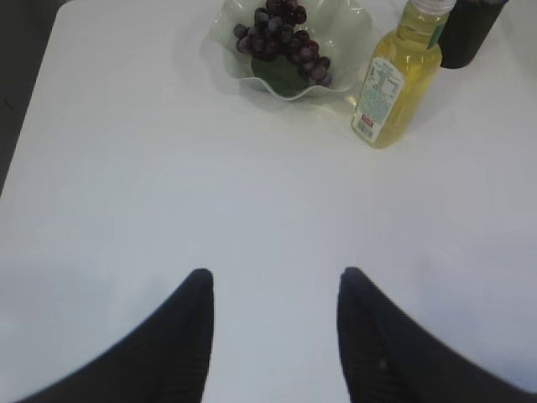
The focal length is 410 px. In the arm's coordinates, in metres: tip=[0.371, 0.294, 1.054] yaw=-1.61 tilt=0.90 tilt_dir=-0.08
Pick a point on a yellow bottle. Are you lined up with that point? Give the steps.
Yellow bottle: at (407, 56)
Where the gripper would land if lowered straight down: (253, 387)
Offset right in the image ≈ 0.138 m
Offset up in the image ≈ 0.278 m
Image right, in the arm's axes = (cos(yaw), sin(yaw)) = (cos(-1.61), sin(-1.61)) = (-0.039, -0.999)
Image up, in the arm's axes = (-sin(yaw), cos(yaw)) = (0.999, -0.039)
Move = offset right × image right + offset up × image up = 0.138 × (-0.039, -0.999) + 0.278 × (0.999, -0.039) = (0.272, -0.149) m
New position = tip + move = (0.371, 0.294) + (0.272, -0.149) = (0.643, 0.145) m
Length of the move = √(0.272² + (-0.149)²) = 0.310 m
Lined up (within 0.02 m)? 0.310 ≥ 0.02, so no
